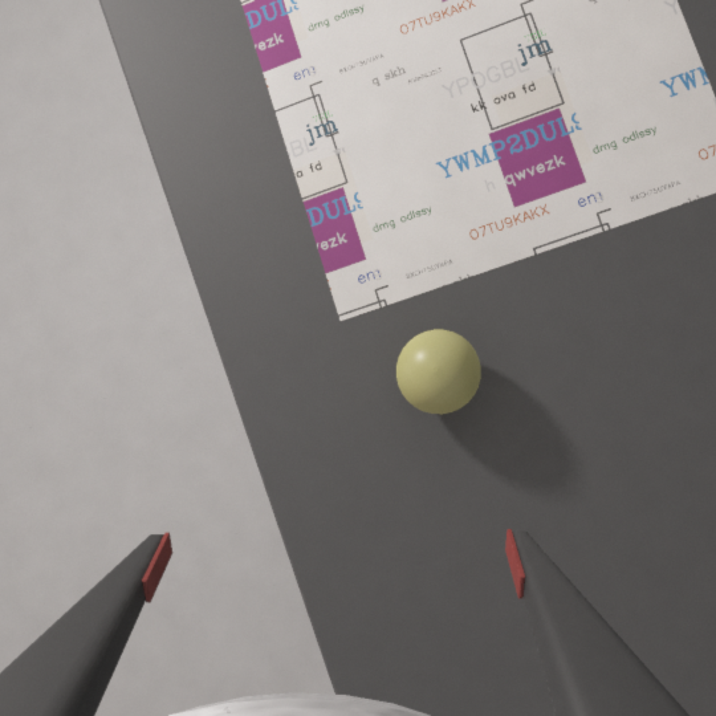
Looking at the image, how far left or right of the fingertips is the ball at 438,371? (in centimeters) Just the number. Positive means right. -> 3.5
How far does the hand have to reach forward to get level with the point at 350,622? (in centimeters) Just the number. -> 12.6
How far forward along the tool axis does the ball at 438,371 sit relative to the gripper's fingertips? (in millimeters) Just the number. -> 140
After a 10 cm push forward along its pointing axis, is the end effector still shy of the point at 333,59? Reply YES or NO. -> YES
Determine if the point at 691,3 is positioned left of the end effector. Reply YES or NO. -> NO
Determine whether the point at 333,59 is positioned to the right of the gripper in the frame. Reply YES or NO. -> NO
